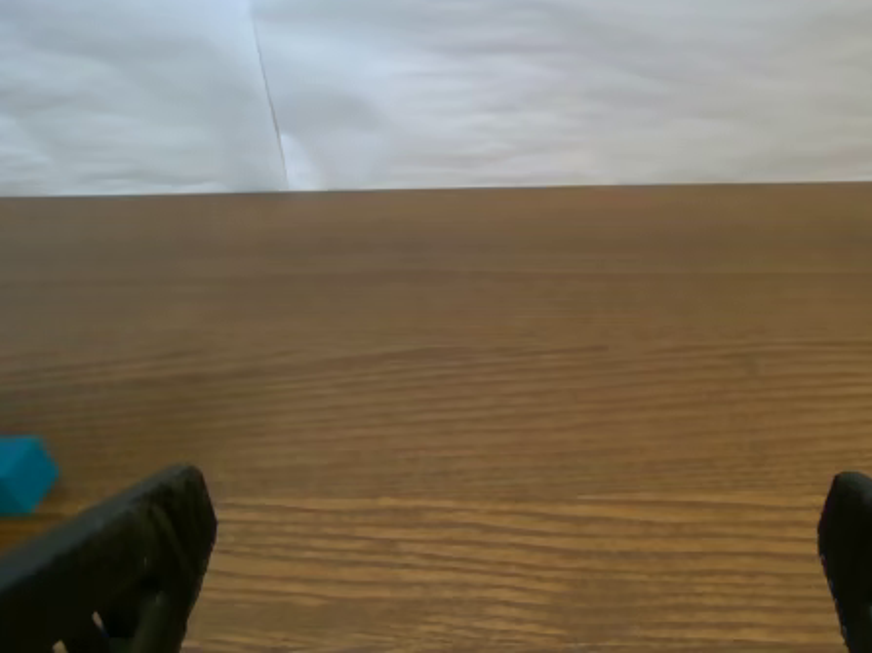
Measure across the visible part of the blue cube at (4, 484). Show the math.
Physical size: about 4.0 cm
Endpoints: (4, 435), (4, 517)
Size in the image = 517 - 435 = 82 px
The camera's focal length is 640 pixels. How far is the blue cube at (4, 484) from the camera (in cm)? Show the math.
Depth = focal length * physical size / size in the image = 640 * 4.0 / 82 = 31.2 cm
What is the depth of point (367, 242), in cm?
53.9
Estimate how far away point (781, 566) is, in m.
0.272
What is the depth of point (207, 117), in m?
0.598
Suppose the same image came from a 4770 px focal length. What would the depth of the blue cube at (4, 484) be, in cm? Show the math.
Depth = focal length * physical size / size in the image = 4770 * 4.0 / 82 = 232.7 cm
